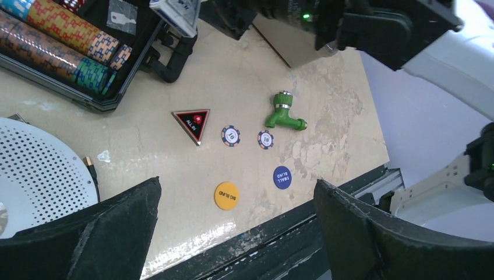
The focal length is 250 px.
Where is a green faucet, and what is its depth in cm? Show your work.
Pixel: (280, 119)
Edge pixels: (285, 126), (289, 92)
Apparent size = sqrt((289 - 285)^2 + (126 - 92)^2) = 34 px
Real size ≈ 7.0 cm
Distance from the camera = focal length * real size / apparent size = 250 * 7.0 / 34 = 51.5 cm
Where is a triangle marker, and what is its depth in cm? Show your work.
Pixel: (191, 119)
Edge pixels: (190, 111), (193, 140)
Apparent size = sqrt((193 - 190)^2 + (140 - 111)^2) = 29 px
Real size ≈ 5.1 cm
Distance from the camera = focal length * real size / apparent size = 250 * 5.1 / 29 = 44.0 cm
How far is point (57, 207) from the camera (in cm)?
25.4
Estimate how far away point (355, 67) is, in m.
0.776
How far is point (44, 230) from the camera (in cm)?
7.4
